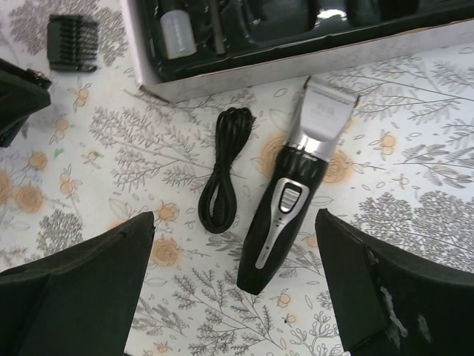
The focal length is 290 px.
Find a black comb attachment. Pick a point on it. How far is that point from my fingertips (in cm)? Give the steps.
Where the fingertips would meet: pixel (234, 218), depth ~ 14.9 cm
Black comb attachment: pixel (72, 37), depth ~ 26.2 cm
Forward = object depth - fingertip depth = 26.2 - 14.9 = 11.3 cm
Right of the fingertips ~ -14.8 cm
Down from the fingertips ~ -15.0 cm
Total distance = sqrt(forward**2 + right**2 + down**2) = sqrt(11.3**2 + (-14.8)**2 + (-15.0)**2) = 23.9 cm
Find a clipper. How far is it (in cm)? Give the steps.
Position in the image: (324, 107)
Opposite edges: (243, 289), (334, 87)
Apparent size = sqrt((334 - 243)**2 + (289 - 87)**2) = 222 px
Actual size ~ 17.8 cm
Depth = focal length * actual size / apparent size = 290 * 17.8 / 222 = 23.3 cm
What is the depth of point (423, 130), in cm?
24.1
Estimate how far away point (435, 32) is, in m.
0.191
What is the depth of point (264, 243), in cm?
22.7
